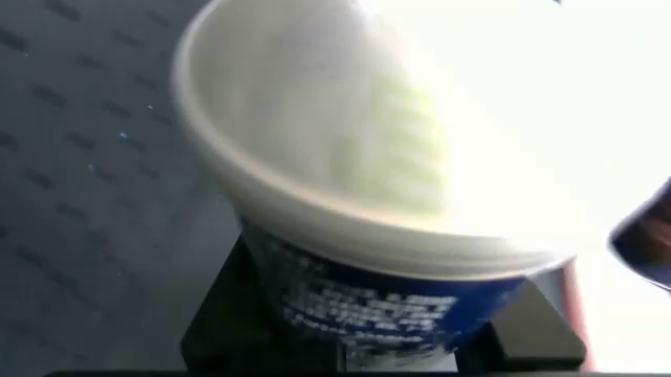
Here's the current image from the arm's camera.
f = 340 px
Between point (163, 183) and point (93, 244), which is further from where the shot was taken?
Answer: Point (163, 183).
Between point (164, 310) and point (66, 168), which is further from where the shot was taken?
Answer: Point (164, 310).
In this picture, how far from the camera is point (152, 167)? Measure in inches.
Answer: 9.1 in.
What distance separates point (567, 283) from the camera? Measure in inches.
Answer: 9.7 in.
From the camera, how far is point (170, 160)? Measure in inches.
Answer: 9.7 in.
Measure point (93, 244) to point (567, 283), straight line. Measure in inches.
Answer: 12.4 in.
How long would a straight line from point (66, 168) to point (152, 167) be? Measure in inches.
Answer: 2.3 in.
